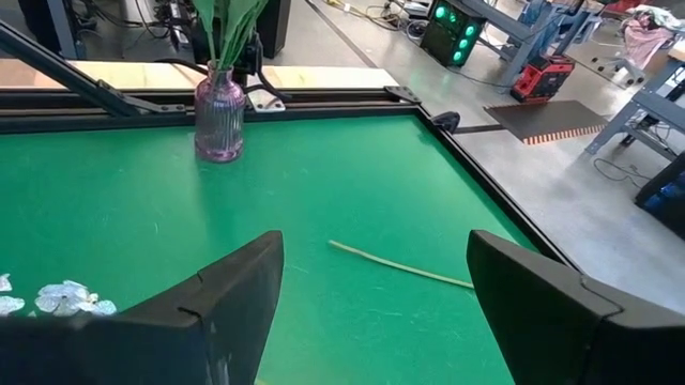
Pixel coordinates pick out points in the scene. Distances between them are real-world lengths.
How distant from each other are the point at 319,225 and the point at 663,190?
2812 millimetres

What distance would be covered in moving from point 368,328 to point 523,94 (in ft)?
11.32

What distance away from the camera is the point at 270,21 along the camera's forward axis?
8.303ft

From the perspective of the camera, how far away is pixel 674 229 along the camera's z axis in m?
2.24

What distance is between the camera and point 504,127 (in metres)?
2.73

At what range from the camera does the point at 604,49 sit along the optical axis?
4.63m

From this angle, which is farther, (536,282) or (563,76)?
(563,76)

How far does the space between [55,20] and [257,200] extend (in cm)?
160.8

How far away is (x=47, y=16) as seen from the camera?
1.50 meters

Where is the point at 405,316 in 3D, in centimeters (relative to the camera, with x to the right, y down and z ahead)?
(7.0, 13.7, 37.8)

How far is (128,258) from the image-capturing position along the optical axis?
0.35 meters

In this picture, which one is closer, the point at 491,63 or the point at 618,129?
the point at 618,129

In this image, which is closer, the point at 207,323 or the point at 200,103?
the point at 207,323

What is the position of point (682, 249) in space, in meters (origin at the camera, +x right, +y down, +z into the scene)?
(2.089, 0.360, 2.108)

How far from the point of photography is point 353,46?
3.23 meters

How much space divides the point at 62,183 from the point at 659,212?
309.9 cm

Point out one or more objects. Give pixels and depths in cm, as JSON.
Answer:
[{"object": "loose pale stem", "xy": [401, 266], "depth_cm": 42.5}]

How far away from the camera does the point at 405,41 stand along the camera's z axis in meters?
3.71
